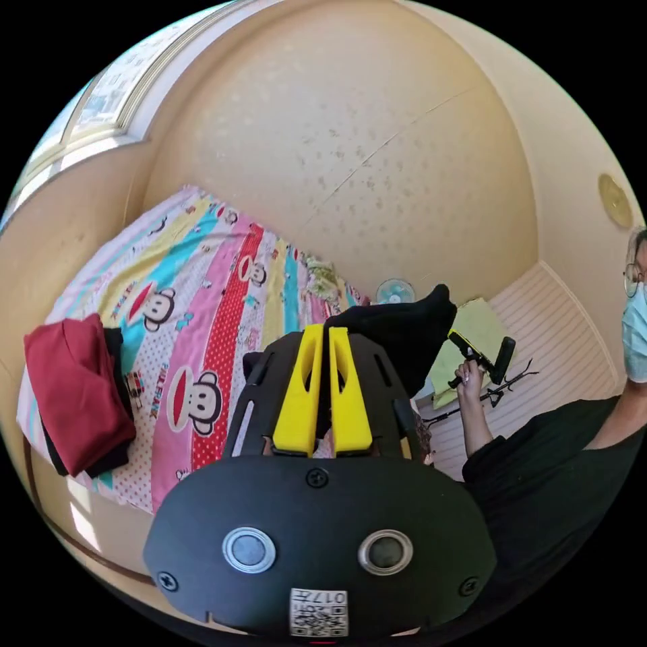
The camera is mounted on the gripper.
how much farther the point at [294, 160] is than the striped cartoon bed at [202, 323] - 30 cm
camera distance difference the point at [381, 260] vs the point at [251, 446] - 134 cm
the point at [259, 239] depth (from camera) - 102 cm
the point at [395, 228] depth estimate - 121 cm
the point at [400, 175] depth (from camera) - 92 cm
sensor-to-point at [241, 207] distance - 100 cm
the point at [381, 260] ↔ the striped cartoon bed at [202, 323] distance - 131 cm
